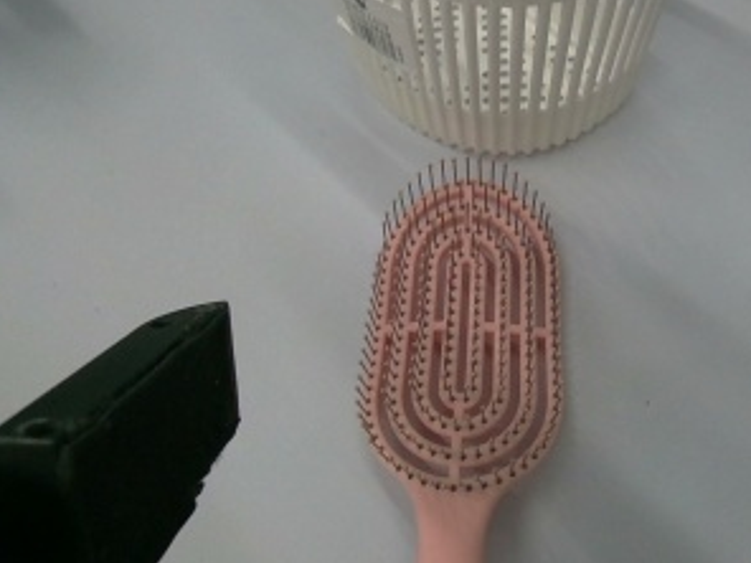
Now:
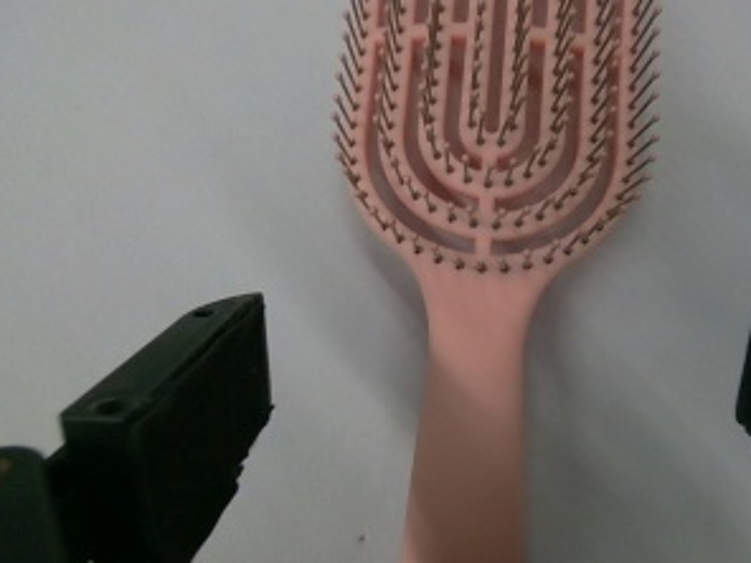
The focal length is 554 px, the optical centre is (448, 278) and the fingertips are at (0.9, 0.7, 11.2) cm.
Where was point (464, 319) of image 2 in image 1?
[441, 524]
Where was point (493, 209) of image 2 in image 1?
[461, 445]
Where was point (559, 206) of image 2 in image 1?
[506, 441]
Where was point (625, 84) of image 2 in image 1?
[549, 355]
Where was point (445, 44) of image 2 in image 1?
[429, 335]
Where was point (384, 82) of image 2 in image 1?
[390, 360]
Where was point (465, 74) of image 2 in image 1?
[442, 355]
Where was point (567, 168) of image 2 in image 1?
[511, 415]
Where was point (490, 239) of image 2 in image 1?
[459, 467]
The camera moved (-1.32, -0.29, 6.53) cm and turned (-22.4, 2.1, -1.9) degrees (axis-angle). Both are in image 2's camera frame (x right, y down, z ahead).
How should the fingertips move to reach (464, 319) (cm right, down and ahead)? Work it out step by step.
In image 1: (441, 524)
Lens distortion: small
With the camera's turn undone = (441, 524) rotated by (22.4, -2.1, 1.9) degrees = (418, 292)
Shift in x = 418 − 464 = -46 px
Pixels from centre = 418 − 448 = -30 px
Depth = (focal length × move right − pixels from centre × move ahead) ÷ shift = (554 × (-1.32) − (-30) × 6.53) ÷ (-46) = (-731.28 − (-195.9)) ÷ (-46) = -535.38 ÷ (-46) = 11.6 cm
Right of the camera = (x − centre x) × depth ÷ focal length = (464 − 448) × 11.6 ÷ 554 = 0.3 cm
Down from the camera = (y − centre y) × depth ÷ focal length = (319 − 278) × 11.6 ÷ 554 = 0.9 cm
From the fingertips = (right, down, depth) − fingertips = (0.3, 0.9, 11.6) − (0.9, 0.7, 11.2) = (-0.6, 0.2, 0.4) cm
Between the fingers? yes
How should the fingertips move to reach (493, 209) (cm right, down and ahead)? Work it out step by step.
In image 1: (461, 445)
Lens distortion: small
With the camera's turn undone = (461, 445) rotated by (22.4, -2.1, 1.9) degrees = (439, 223)
Shift in x = 439 − 493 = -54 px
Pixels from centre = 439 − 448 = -9 px
Depth = (focal length × move right − pixels from centre × move ahead) ÷ shift = (554 × (-1.32) − (-9) × 6.53) ÷ (-54) = (-731.28 − (-58.77)) ÷ (-54) = -672.51 ÷ (-54) = 12.5 cm
Right of the camera = (x − centre x) × depth ÷ focal length = (493 − 448) × 12.5 ÷ 554 = 1.0 cm
Down from the camera = (y − centre y) × depth ÷ focal length = (209 − 278) × 12.5 ÷ 554 = -1.6 cm
From the fingertips = (right, down, depth) − fingertips = (1.0, -1.6, 12.5) − (0.9, 0.7, 11.2) = (0.1, -2.3, 1.3) cm
Between the fingers? no
